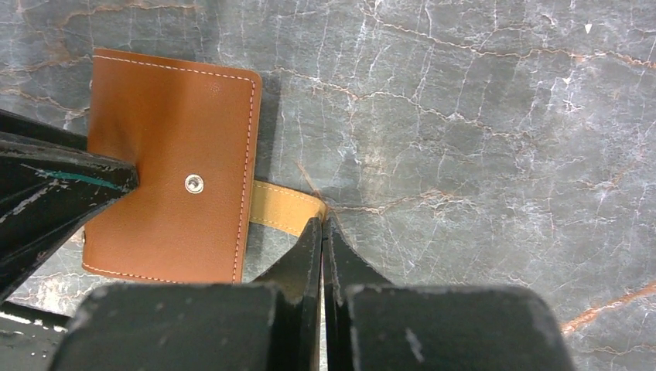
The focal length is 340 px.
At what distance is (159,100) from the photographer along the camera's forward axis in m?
0.14

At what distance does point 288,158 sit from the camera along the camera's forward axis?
0.16 metres

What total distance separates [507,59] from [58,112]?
216 millimetres

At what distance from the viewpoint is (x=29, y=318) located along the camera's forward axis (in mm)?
182

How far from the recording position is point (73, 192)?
0.399 feet

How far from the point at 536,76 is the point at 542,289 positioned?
11.1 centimetres

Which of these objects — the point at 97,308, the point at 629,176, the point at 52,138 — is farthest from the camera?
the point at 629,176

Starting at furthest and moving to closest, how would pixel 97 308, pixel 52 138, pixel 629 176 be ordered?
pixel 629 176 → pixel 52 138 → pixel 97 308

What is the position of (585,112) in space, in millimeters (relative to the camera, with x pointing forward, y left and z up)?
(160, -126, 36)

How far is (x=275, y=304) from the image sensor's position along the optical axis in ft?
0.12

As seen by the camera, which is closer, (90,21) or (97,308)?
(97,308)

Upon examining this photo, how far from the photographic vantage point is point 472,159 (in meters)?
0.17

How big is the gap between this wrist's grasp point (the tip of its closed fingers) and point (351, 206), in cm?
2.5

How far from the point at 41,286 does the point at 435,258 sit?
0.694ft

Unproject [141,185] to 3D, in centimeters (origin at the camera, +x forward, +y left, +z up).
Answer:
(15.1, 8.4, 0.0)

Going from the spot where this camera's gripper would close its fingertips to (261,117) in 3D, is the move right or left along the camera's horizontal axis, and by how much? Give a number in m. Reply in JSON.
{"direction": "left", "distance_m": 0.030}

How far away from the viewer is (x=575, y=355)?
0.615 feet

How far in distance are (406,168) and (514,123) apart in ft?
0.18

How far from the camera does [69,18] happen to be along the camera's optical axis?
15.1cm

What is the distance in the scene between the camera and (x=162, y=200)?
152 millimetres

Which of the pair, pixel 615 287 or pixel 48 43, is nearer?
pixel 48 43

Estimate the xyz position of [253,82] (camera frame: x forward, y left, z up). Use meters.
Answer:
(0.141, 0.031, 0.044)

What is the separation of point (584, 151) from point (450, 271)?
89 mm

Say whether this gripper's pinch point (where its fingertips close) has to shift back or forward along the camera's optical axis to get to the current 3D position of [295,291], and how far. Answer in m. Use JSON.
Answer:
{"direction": "back", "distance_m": 0.077}

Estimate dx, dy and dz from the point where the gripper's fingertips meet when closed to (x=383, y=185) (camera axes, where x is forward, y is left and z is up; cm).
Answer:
(1.8, -3.0, 1.8)

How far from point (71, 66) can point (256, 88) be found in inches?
3.63
